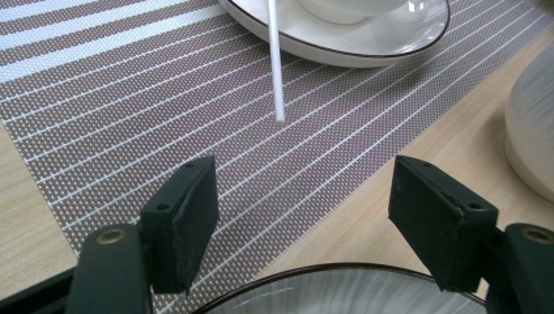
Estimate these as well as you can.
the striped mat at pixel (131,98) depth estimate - 0.15 m
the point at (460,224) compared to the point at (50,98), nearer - the point at (460,224)
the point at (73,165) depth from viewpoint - 0.13 m
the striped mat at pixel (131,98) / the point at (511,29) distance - 0.35 m
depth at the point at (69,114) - 0.14 m
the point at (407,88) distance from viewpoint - 0.20 m
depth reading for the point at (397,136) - 0.18 m
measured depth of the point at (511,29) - 0.28 m
